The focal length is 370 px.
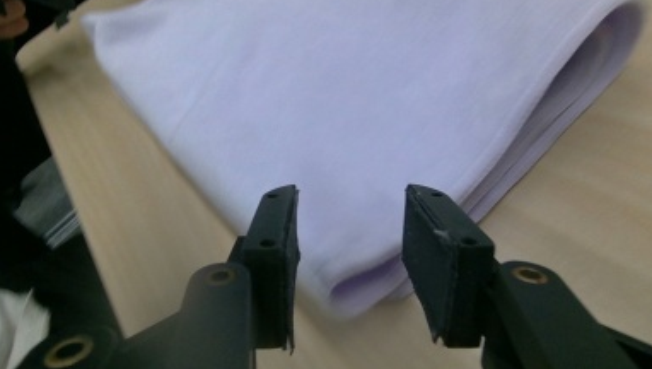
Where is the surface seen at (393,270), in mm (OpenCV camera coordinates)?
(26, 34, 146)

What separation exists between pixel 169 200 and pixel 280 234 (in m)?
0.179

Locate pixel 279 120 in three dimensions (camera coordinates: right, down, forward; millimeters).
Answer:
(-28, -38, 223)

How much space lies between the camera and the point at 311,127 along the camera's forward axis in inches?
8.33

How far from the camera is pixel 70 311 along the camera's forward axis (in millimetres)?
301

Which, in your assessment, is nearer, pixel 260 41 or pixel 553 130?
pixel 553 130

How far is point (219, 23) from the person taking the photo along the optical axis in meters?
0.304

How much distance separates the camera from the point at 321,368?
145 millimetres

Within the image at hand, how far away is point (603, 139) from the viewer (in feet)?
0.534

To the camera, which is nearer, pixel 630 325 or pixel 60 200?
pixel 630 325

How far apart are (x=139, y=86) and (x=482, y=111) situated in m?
0.250

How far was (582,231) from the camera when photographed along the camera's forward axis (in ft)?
0.473

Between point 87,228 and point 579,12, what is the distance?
0.987ft

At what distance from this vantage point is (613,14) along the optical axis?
0.525ft

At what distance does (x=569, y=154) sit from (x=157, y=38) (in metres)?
0.318

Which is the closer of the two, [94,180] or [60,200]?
[94,180]

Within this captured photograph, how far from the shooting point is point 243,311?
2.35 inches
